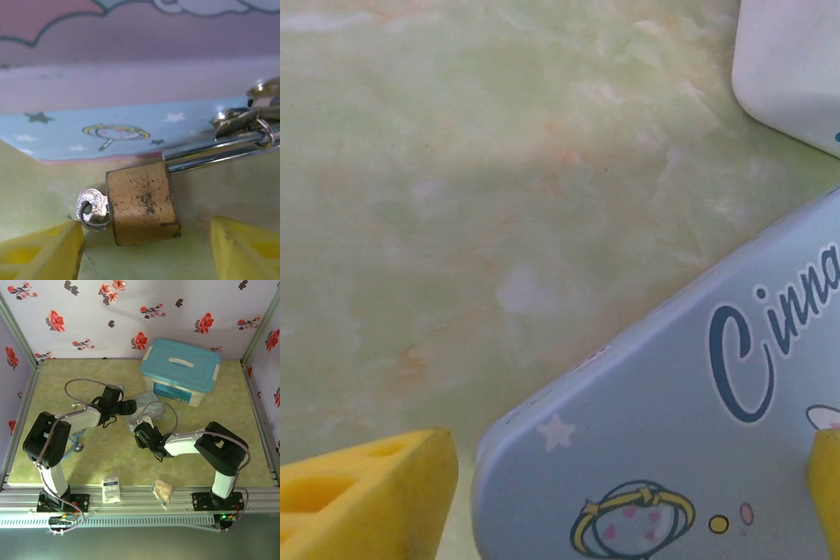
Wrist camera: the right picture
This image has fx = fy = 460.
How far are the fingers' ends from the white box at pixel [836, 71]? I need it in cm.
The fingertips are 15.2 cm from the white box at pixel [836, 71].

